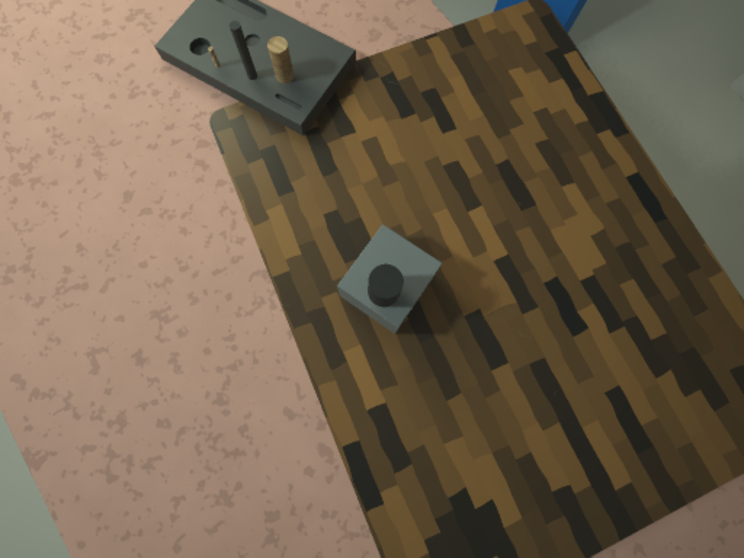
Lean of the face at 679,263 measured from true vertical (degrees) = 90 deg
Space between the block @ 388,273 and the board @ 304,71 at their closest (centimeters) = 14 centimetres
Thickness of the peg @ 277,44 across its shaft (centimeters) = 2 centimetres
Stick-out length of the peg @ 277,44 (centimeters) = 4 centimetres
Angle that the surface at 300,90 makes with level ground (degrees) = 0 deg
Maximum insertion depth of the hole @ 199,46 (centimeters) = 1 centimetre
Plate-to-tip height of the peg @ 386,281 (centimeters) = 4 centimetres
